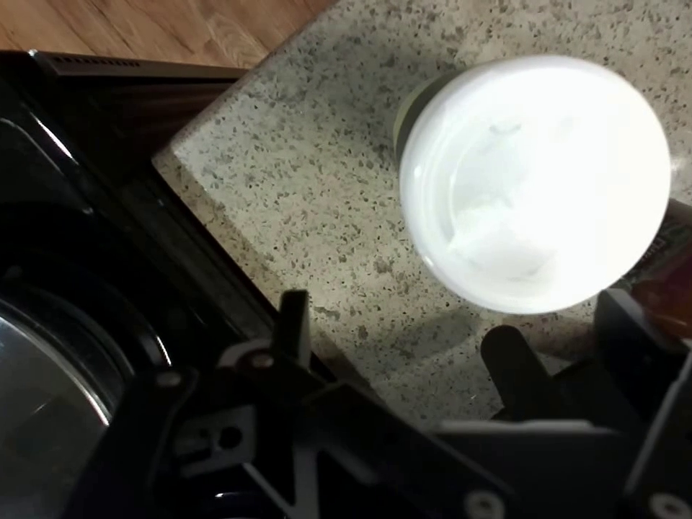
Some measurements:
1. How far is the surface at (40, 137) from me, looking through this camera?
12.9 in
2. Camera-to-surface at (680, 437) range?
3.3 in
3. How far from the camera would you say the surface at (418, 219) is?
7.1 in
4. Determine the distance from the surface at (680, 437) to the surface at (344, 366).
13.8 in
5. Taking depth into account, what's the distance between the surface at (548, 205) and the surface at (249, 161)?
9.9 in
